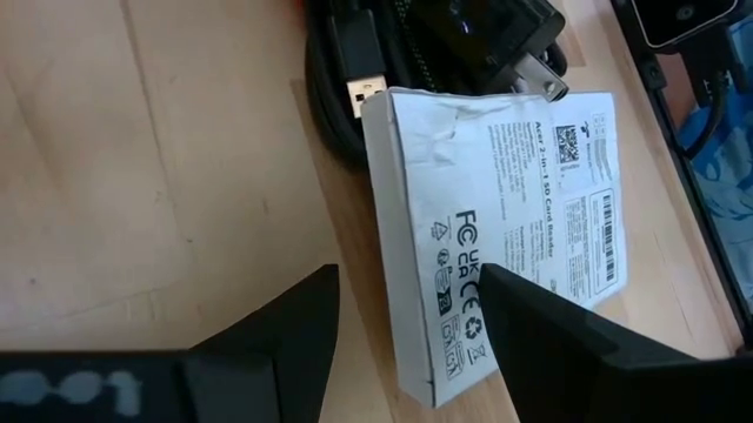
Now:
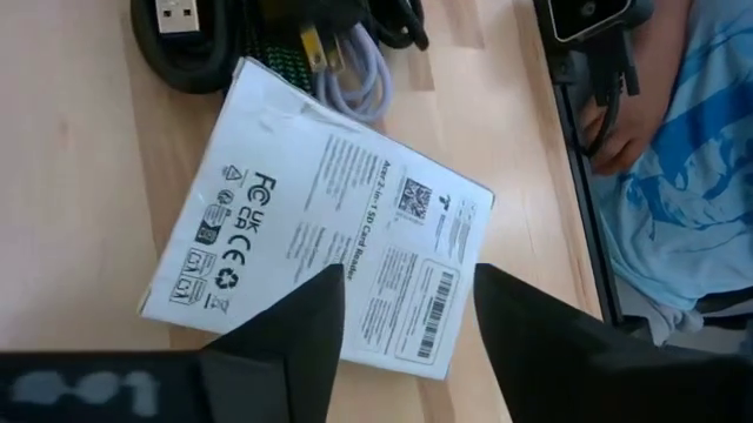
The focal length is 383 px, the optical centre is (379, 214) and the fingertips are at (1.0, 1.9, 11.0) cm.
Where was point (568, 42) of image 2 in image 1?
[662, 47]
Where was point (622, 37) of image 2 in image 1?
[725, 32]
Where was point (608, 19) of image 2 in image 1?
[710, 21]
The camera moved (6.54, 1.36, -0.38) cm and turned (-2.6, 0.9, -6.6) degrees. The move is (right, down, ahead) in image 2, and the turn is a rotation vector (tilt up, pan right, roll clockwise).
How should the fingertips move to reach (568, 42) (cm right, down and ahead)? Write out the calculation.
Same point in image 1: (662, 47)
Lens distortion: small
With the camera's turn undone = (662, 47) rotated by (2.6, -0.9, 6.6) degrees = (676, 62)
Disparity in x = 676 − 568 = 108 px
Pixels from centre = 676 − 379 = 297 px
Depth = (focal length × move right − pixels from centre × move ahead) ÷ disparity = (383 × 6.54 − 297 × (-0.38)) ÷ 108 = (2504.82 − (-112.86)) ÷ 108 = 2617.68 ÷ 108 = 24.2 cm
Right of the camera ≈ 12.1 cm
Down from the camera ≈ -11.0 cm
From the fingertips = (right, down, depth) − fingertips = (12.1, -11.0, 24.2) − (1.0, 1.9, 11.0) = (11.1, -12.9, 13.2) cm
Between the fingers? no
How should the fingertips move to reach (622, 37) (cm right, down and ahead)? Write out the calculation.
Same point in image 1: (725, 32)
Lens distortion: small
With the camera's turn undone = (725, 32) rotated by (2.6, -0.9, 6.6) degrees = (741, 54)
Disparity in x = 741 − 622 = 119 px
Pixels from centre = 741 − 379 = 362 px
Depth = (focal length × move right − pixels from centre × move ahead) ÷ disparity = (383 × 6.54 − 362 × (-0.38)) ÷ 119 = (2504.82 − (-137.56)) ÷ 119 = 2642.38 ÷ 119 = 22.2 cm
Right of the camera ≈ 14.3 cm
Down from the camera ≈ -10.5 cm
From the fingertips = (right, down, depth) − fingertips = (14.3, -10.5, 22.2) − (1.0, 1.9, 11.0) = (13.3, -12.4, 11.2) cm
Between the fingers? no
